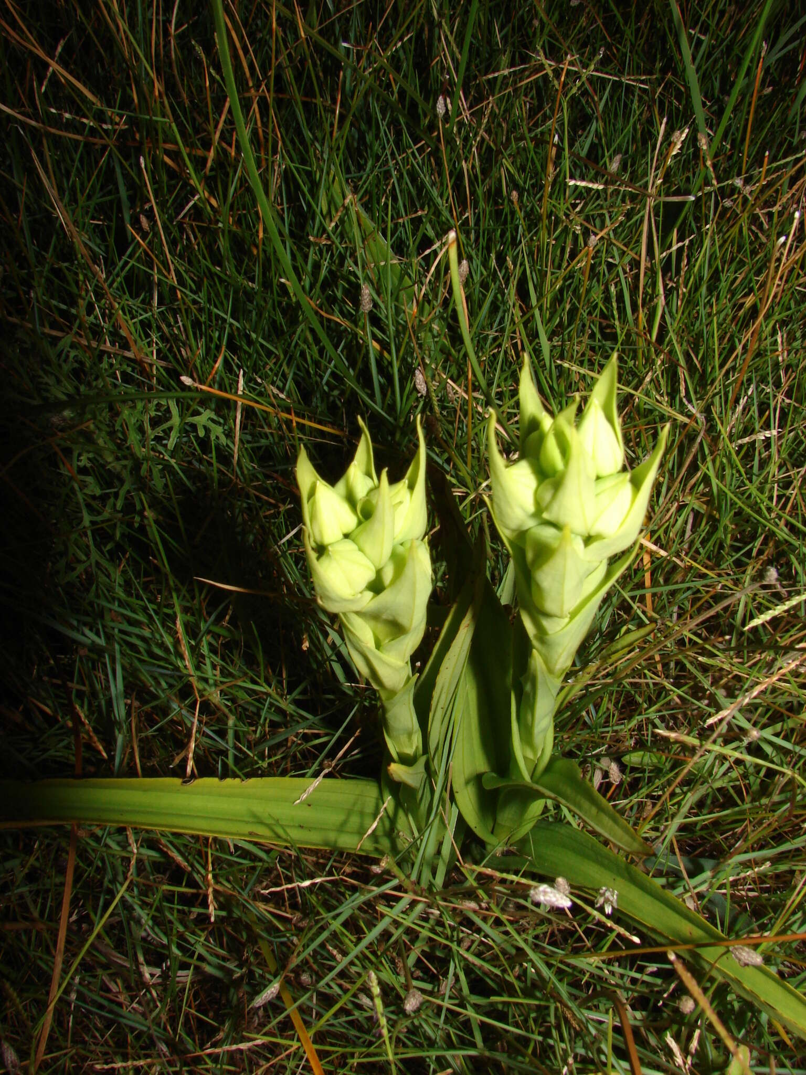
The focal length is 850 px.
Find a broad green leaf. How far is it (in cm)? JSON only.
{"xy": [483, 716], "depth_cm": 37.3}
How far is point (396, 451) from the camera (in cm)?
48.1
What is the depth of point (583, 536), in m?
0.276
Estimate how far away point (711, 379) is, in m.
0.512
